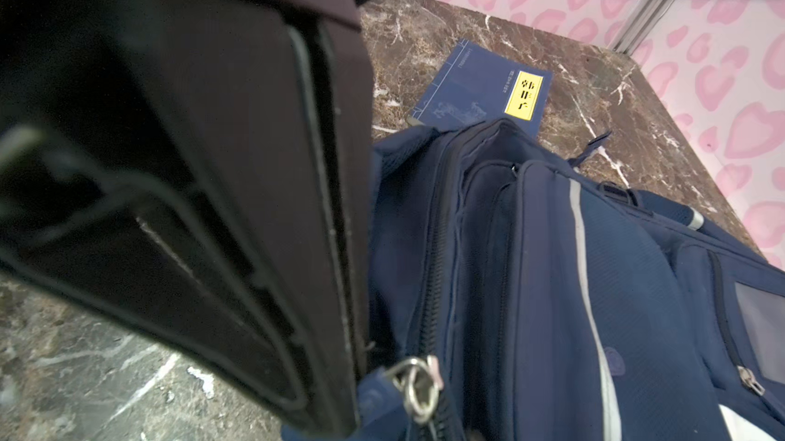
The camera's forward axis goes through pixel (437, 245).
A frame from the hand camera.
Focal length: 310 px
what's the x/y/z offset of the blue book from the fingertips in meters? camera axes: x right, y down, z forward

[0.054, -0.233, 0.272]

